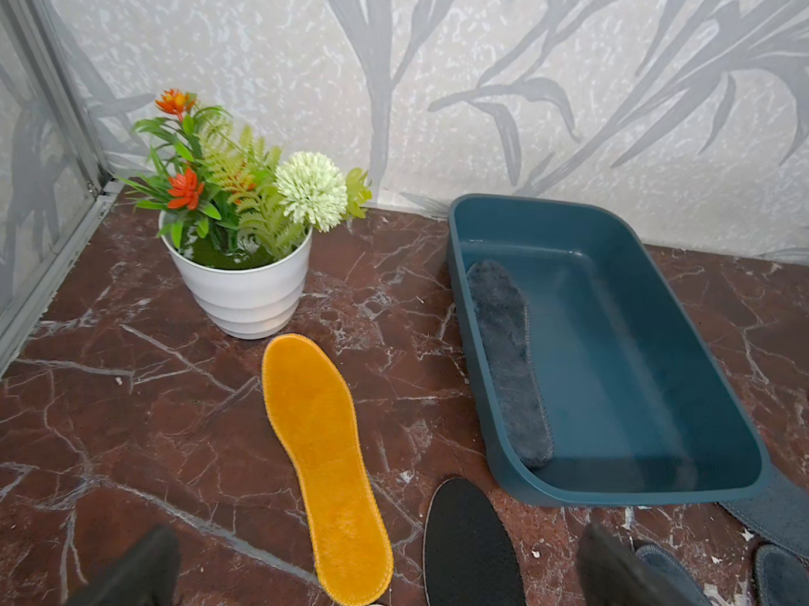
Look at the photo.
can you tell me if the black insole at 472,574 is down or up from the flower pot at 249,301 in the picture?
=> down
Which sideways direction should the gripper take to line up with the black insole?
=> right
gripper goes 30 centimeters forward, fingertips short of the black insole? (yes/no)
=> no
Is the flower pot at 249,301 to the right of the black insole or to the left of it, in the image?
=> left
